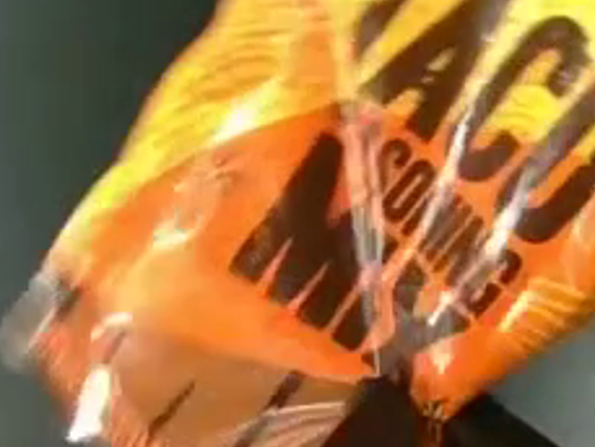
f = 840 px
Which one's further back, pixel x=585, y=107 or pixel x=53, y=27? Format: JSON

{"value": "pixel x=53, y=27"}

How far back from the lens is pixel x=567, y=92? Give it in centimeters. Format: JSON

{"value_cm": 8.7}

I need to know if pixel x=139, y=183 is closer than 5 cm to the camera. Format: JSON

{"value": false}

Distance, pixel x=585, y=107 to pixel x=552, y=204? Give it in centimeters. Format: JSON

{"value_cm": 1.1}

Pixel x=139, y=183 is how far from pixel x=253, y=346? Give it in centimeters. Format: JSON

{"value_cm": 2.6}

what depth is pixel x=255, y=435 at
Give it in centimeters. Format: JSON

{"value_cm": 11.2}

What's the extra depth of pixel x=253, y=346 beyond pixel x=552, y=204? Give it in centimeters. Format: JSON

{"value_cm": 2.1}

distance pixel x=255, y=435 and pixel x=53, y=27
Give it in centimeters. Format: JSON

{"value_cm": 6.4}

